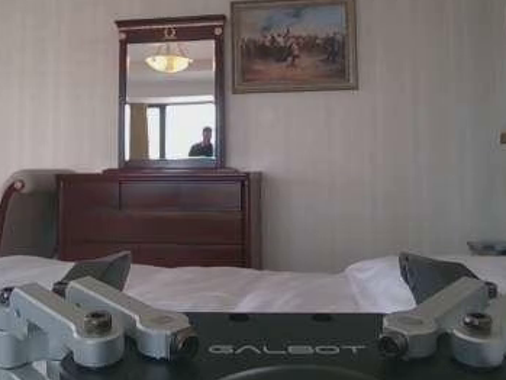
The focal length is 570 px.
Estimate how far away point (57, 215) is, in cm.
332.2
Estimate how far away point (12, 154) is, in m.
3.81
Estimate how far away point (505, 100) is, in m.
3.34
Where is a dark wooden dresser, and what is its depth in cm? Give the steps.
Position in the image: (174, 216)
Opposite edges: (58, 219), (258, 219)
Apparent size = 258 - 58 = 200 px
Actual size ≈ 114.6 cm
Distance from the camera = focal length · actual size / apparent size = 570 · 114.6 / 200 = 326.6 cm
